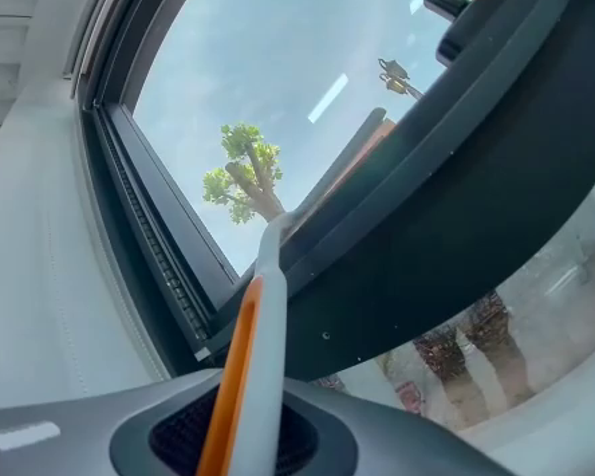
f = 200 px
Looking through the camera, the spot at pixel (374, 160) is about 12.1 cm away.
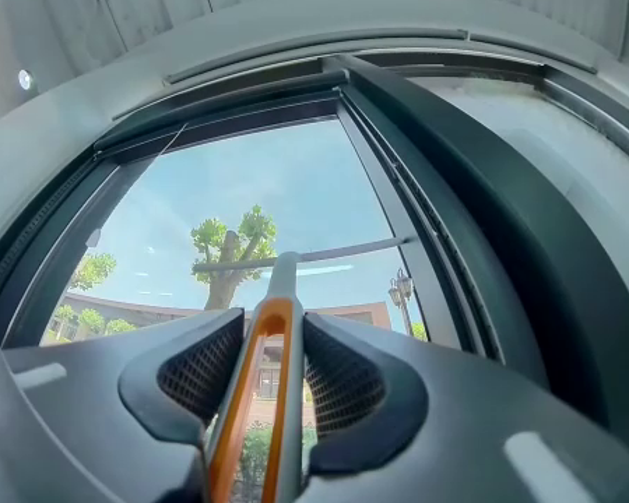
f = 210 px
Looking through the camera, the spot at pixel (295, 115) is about 45.8 cm away.
